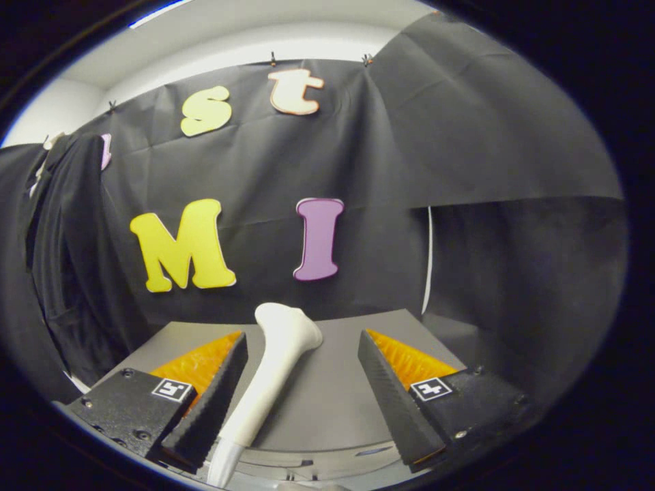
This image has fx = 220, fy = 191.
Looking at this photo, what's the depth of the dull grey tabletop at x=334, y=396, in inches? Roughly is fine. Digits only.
8
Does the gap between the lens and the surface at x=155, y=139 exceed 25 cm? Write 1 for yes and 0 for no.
1
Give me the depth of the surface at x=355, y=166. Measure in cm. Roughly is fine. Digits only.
69
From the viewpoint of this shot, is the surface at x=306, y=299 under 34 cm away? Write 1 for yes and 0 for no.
0
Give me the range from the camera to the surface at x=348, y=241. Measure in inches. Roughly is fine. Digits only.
29
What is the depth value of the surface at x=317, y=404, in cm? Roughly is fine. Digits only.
19
